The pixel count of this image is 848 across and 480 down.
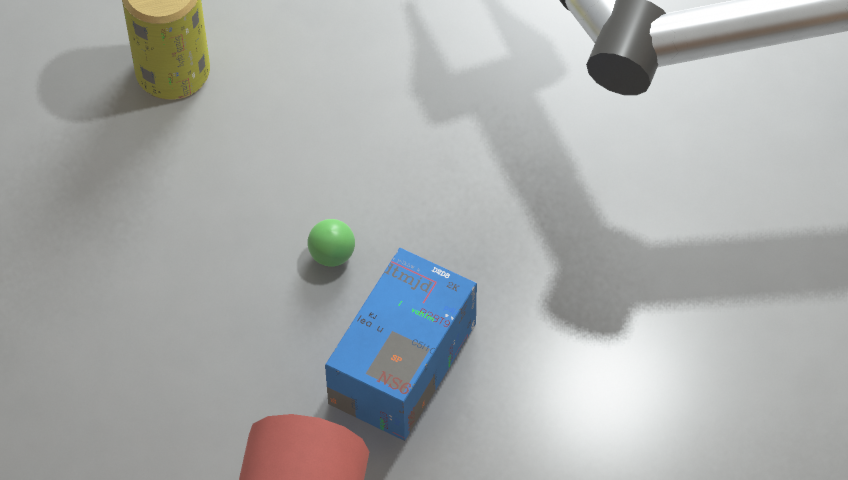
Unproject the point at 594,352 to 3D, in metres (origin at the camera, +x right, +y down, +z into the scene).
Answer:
(0.140, 0.093, 2.139)

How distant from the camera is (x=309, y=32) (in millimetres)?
2307

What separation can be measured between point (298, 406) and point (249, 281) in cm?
12.6

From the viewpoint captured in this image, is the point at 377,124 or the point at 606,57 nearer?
the point at 606,57

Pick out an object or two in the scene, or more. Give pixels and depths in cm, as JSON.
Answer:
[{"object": "box", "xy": [401, 343], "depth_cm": 206.6}]

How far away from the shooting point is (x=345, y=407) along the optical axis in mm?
2103

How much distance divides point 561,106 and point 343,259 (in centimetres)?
25.1

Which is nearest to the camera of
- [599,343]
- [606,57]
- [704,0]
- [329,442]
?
[329,442]

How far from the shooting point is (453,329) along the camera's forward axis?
208.9 centimetres

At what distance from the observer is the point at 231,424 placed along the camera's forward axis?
2.107 m

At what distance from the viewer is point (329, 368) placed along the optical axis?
2.058 m

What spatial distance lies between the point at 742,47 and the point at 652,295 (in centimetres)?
25.2

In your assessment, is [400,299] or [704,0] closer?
[400,299]

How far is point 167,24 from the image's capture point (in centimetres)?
217.1

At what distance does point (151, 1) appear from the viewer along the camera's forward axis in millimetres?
2175

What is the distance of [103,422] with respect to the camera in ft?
6.919

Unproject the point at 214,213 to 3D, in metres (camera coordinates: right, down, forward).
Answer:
(-0.178, -0.023, 2.211)

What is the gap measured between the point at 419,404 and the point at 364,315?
0.085 m
